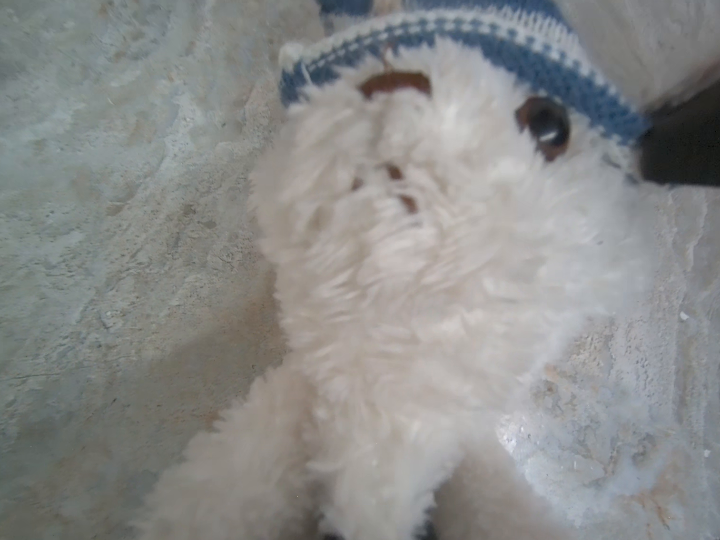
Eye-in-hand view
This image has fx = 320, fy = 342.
The spot at (213, 268) vs the spot at (698, 162), which is nearer the lens?
1. the spot at (698, 162) 2. the spot at (213, 268)
1
Give an estimate of the distance between the spot at (109, 481) and the spot at (700, 102).
1. 9.1 in 2. 15.1 in
1
Does the spot at (109, 481) appear deeper in the image than the spot at (700, 102)?
1. Yes 2. No
1
From where this photo was taken, how far away is the spot at (452, 354)?
1. 19.5 in 2. 9.8 in 3. 2.5 in 4. 4.9 in
3
At what distance from the camera does the spot at (585, 205) appear?
1. 2.9 in 2. 4.7 in
1
Tell me the distance between the spot at (213, 268) and the spot at (698, 162).
1. 4.2 in 2. 7.4 in
2
